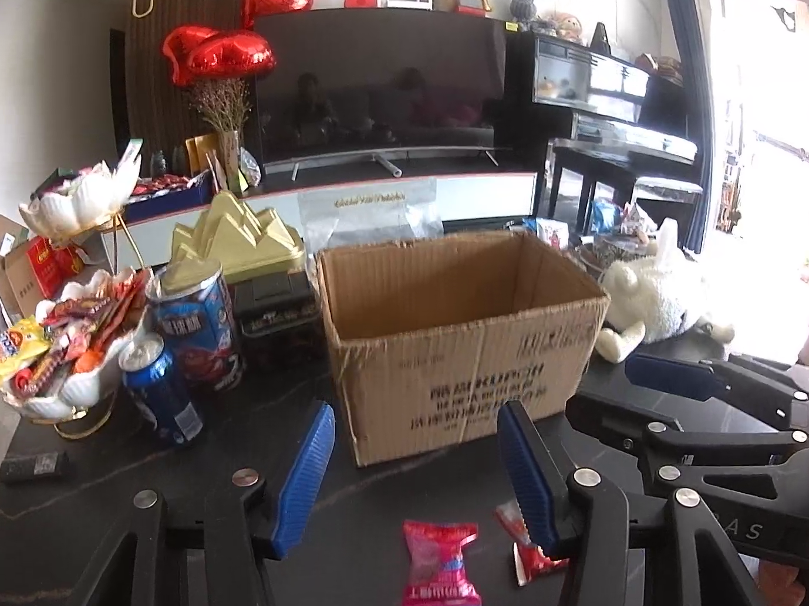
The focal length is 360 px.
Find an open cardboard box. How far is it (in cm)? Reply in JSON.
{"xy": [461, 341], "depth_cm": 24.8}
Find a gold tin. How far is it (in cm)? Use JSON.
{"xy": [238, 241], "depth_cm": 42.7}
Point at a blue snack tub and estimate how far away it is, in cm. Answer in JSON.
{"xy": [200, 323], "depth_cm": 32.6}
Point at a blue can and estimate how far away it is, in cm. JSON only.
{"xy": [162, 393], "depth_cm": 27.1}
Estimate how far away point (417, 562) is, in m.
0.22
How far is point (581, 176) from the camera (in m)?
1.85
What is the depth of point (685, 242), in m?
1.79
